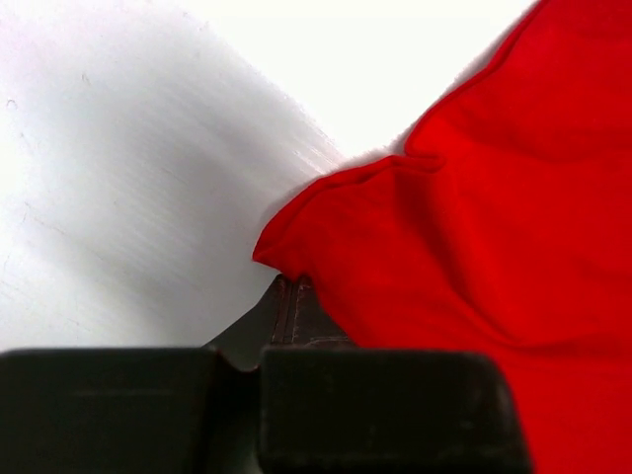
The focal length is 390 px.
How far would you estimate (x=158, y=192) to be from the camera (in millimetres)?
137

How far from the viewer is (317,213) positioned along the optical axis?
14.1 cm

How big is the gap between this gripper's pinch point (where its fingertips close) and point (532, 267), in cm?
9.3

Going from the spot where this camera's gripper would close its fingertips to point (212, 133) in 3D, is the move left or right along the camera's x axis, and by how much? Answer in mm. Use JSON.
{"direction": "left", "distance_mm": 27}

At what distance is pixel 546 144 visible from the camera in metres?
0.14

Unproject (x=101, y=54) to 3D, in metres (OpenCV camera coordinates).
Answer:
(-0.066, -0.059, 0.122)

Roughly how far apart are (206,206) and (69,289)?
6.4 cm

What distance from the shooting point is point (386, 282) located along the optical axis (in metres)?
0.15

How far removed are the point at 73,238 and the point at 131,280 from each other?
0.084 ft

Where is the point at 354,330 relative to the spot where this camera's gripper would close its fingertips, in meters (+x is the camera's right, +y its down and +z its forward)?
(0.024, 0.019, 0.007)

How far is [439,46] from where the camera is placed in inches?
4.95

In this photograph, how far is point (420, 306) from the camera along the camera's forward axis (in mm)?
153

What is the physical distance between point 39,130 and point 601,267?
0.21 m

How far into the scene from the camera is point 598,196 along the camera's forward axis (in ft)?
0.47

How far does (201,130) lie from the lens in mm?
131

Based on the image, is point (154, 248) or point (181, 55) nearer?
point (181, 55)

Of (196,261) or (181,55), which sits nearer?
(181,55)

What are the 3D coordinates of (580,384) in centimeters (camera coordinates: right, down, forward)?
(12.2, 6.5, 17.2)

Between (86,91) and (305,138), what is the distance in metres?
0.07

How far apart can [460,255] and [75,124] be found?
0.466ft

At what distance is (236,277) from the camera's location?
0.491ft

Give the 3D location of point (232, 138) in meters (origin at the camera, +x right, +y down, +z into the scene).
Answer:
(-0.026, -0.035, 0.132)

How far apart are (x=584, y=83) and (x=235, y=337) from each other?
0.457 ft

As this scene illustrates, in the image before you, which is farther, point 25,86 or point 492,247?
point 492,247

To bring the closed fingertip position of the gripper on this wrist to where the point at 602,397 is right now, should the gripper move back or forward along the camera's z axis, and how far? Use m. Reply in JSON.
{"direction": "forward", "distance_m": 0.026}
